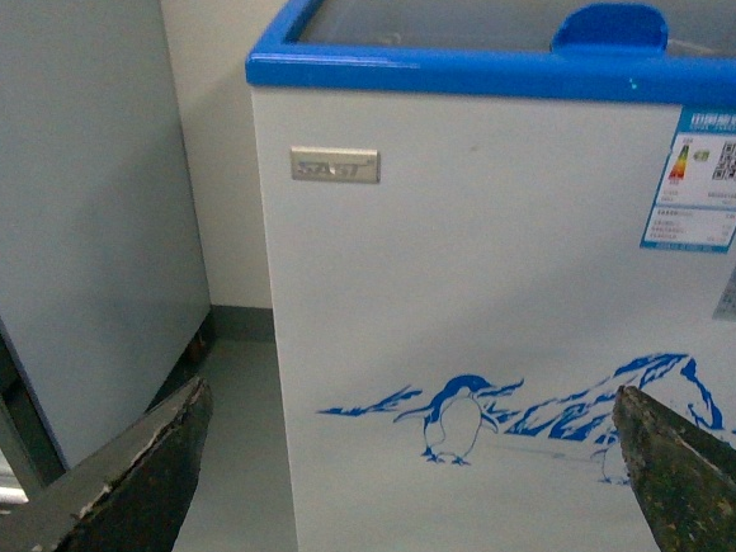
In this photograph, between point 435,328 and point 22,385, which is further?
point 22,385

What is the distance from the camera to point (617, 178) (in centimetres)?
37.5

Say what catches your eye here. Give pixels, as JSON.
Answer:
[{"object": "grey-white tall cabinet", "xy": [76, 211]}]

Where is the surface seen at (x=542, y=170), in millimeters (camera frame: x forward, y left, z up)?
(381, -130, 79)

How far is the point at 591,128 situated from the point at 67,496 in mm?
379

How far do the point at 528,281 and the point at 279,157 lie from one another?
0.229 meters

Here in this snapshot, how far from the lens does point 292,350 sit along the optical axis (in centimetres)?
50.5

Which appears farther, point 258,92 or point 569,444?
point 569,444

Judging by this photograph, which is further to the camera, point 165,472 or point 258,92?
point 258,92

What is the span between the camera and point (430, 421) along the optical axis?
52.5 cm

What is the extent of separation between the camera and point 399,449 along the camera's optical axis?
0.553 meters

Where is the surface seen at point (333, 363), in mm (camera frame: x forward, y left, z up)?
(505, 35, -88)

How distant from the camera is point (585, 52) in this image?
363 mm

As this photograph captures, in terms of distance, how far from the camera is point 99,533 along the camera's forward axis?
6.4 cm

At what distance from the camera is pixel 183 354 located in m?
1.133

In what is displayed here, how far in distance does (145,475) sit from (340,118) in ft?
1.136

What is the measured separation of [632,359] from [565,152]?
0.672 ft

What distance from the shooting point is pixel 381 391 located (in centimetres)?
51.4
